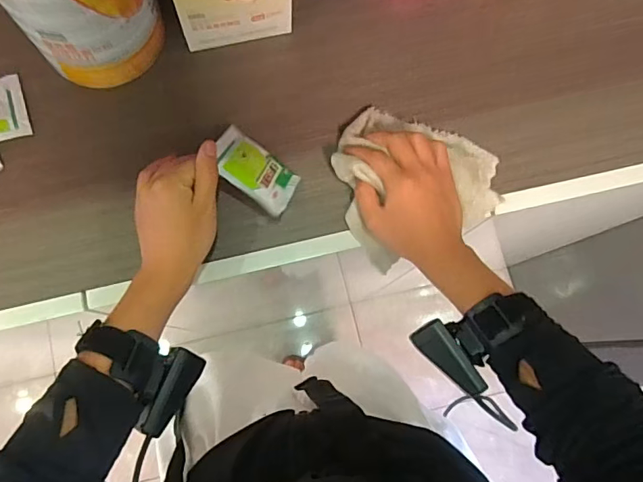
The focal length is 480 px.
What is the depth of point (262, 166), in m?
0.435
